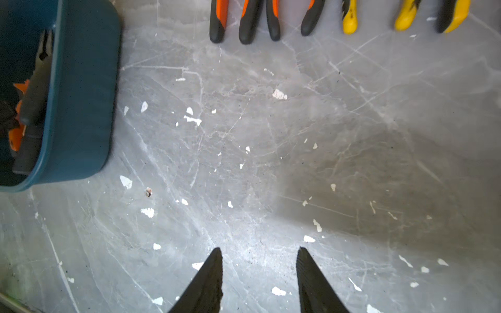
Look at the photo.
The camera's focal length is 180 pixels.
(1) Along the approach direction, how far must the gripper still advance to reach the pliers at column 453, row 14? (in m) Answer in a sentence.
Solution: The gripper's remaining advance to be level with the pliers at column 453, row 14 is 0.100 m.
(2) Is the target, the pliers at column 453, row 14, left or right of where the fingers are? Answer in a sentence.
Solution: The pliers at column 453, row 14 lies to the gripper's right.
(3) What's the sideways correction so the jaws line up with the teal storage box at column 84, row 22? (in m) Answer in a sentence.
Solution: Seen from the wrist camera, the teal storage box at column 84, row 22 is offset from the fingertips by 0.183 m left.
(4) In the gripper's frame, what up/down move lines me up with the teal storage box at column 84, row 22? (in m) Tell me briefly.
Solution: It's 0.124 m up in the gripper's frame.
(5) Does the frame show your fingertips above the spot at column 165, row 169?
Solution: No.
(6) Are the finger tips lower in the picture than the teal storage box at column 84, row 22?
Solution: Yes.
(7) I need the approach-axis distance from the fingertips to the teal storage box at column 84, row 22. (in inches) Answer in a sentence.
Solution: The forward distance from the fingertips along the approach axis to the teal storage box at column 84, row 22 is 6.3 in.
